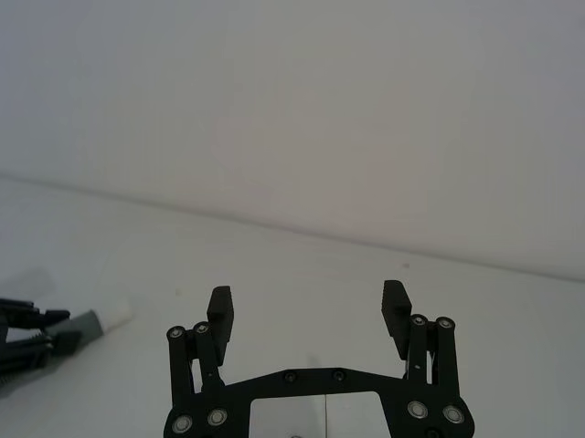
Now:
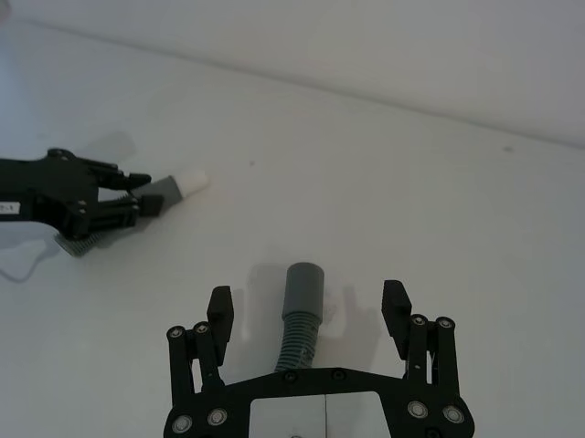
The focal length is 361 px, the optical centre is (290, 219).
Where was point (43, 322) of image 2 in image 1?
out of view
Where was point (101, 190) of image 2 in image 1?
[10, 330]
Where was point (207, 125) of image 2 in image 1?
[133, 259]
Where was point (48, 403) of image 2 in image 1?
out of view
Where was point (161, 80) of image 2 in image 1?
[88, 218]
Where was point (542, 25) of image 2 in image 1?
[408, 173]
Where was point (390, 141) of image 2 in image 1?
[306, 266]
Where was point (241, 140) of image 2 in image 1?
[167, 272]
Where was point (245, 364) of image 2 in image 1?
out of view
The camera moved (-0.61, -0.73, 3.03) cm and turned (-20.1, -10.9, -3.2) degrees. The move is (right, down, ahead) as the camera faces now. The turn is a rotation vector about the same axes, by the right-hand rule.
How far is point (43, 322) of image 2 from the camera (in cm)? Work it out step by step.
Same point in image 1: out of view, so can't triangulate
Depth ~ 27.3 cm
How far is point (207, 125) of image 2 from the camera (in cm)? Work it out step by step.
Same point in image 1: (133, 259)
Lens distortion: small
Corrected for the turn = (133, 259) rotated by (20.1, 10.9, 3.2) degrees = (208, 125)
Shift in x = 208 - 207 = 1 px, too small to triangulate
Depth ~ 40.8 cm
